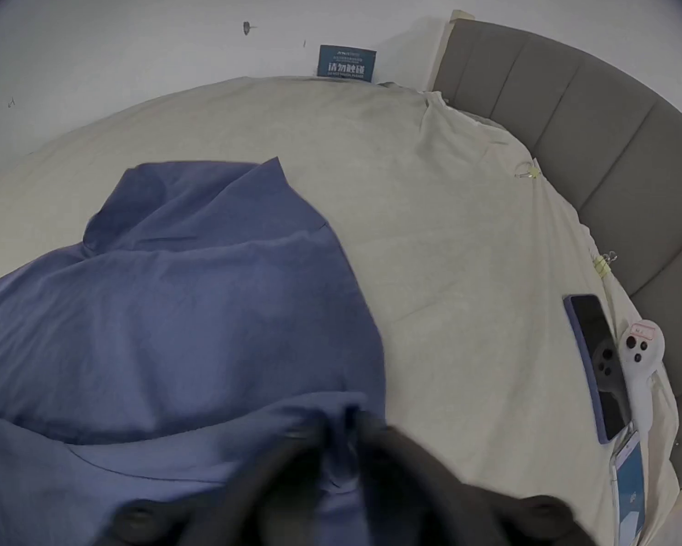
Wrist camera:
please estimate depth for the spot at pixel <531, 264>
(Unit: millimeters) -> approx. 227mm
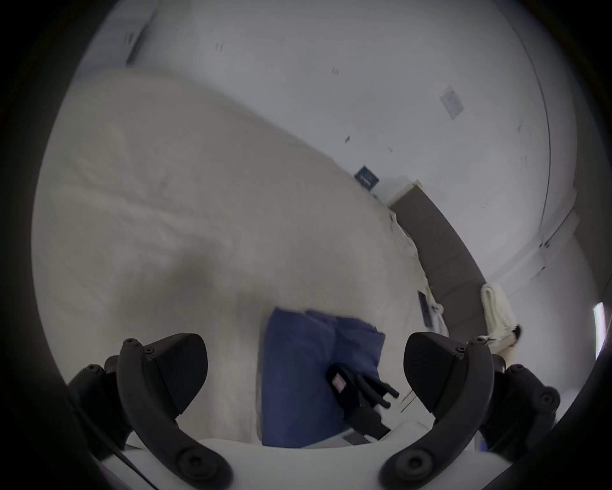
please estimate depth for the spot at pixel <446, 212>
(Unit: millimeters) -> approx. 1415mm
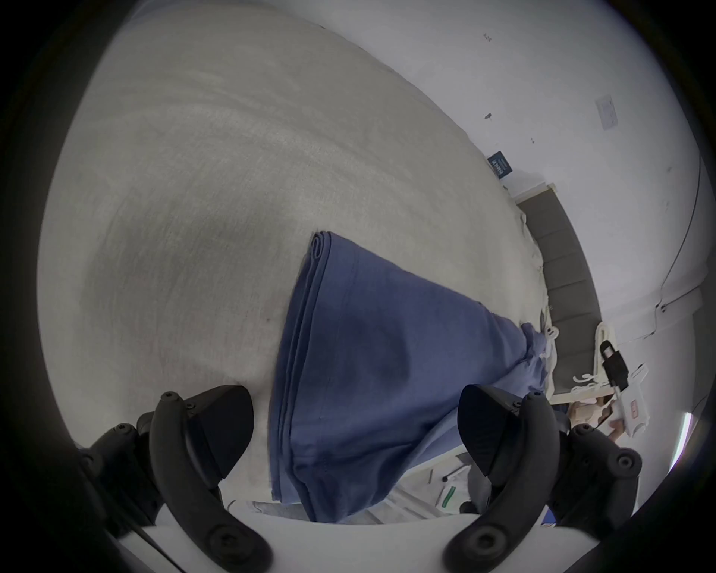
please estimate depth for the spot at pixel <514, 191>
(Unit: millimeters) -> approx. 1061mm
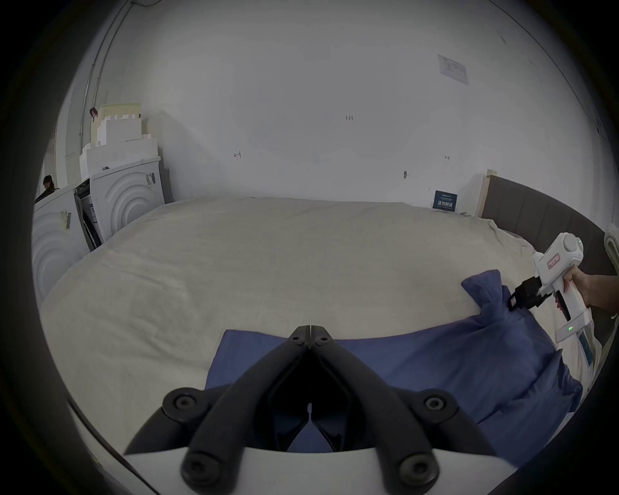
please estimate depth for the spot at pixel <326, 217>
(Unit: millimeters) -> approx. 664mm
